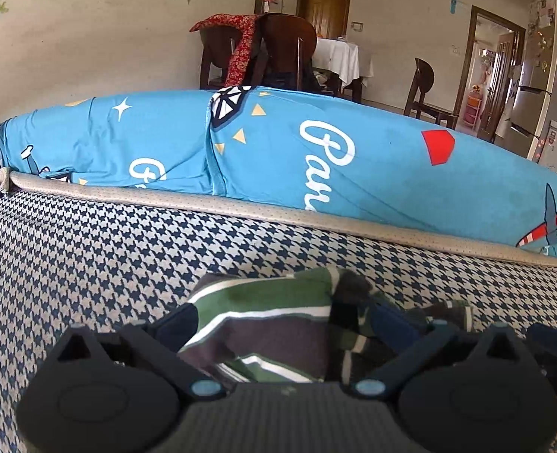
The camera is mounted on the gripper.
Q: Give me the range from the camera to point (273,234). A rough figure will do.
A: Somewhere near 37cm.
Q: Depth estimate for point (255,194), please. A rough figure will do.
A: It's about 41cm away.
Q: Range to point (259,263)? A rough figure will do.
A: It's roughly 33cm from the lens.
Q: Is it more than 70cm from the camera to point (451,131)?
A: no
